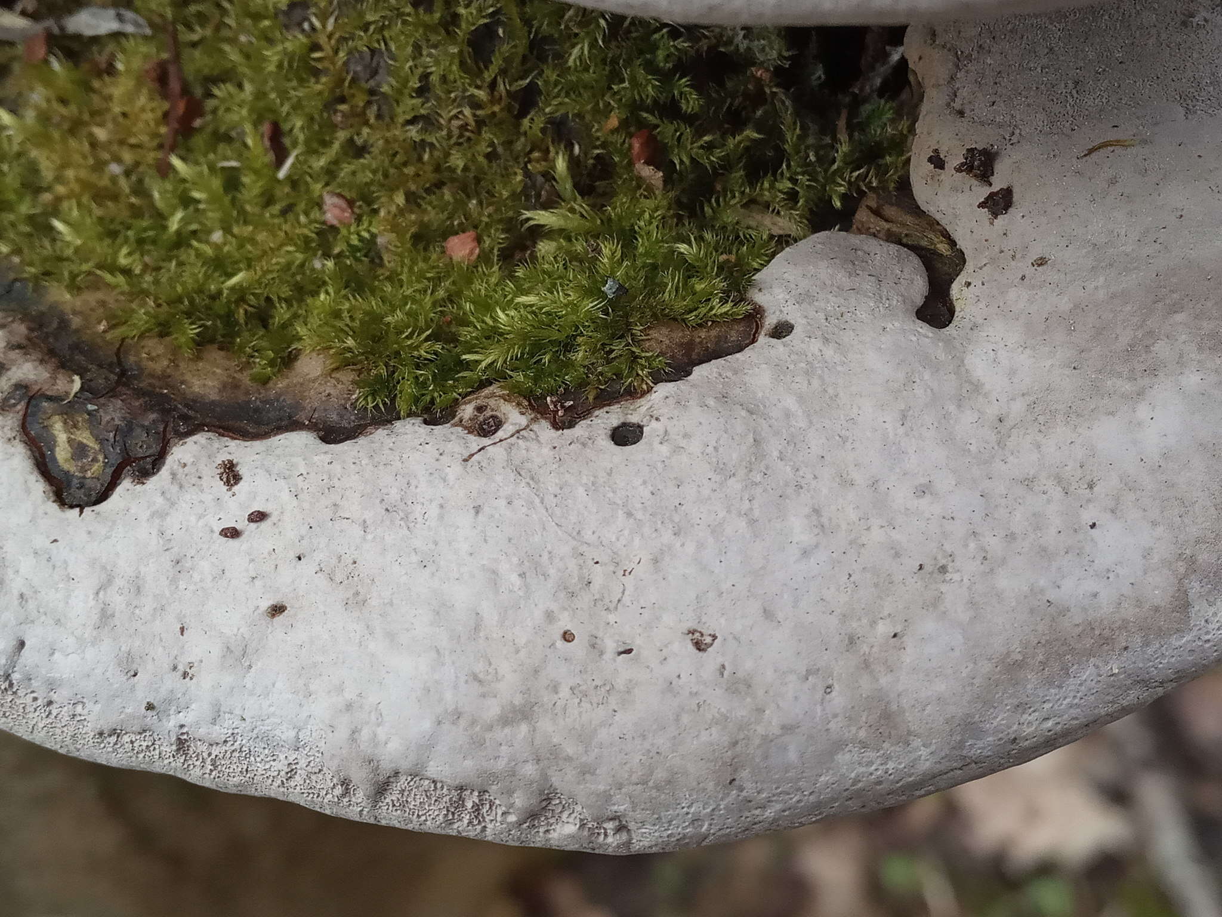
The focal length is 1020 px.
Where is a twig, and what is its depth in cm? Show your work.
Location: (171, 98)
Edge pixels: (165, 176), (172, 18)
Size in pixels = sqrt((172 - 165)^2 + (176 - 18)^2) = 158 px
True size ≈ 2.5 cm
Depth = focal length * true size / size in pixels = 1020 * 2.5 / 158 = 16.1 cm
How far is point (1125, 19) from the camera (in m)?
0.13
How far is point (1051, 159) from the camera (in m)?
0.13
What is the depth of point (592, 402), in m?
0.13
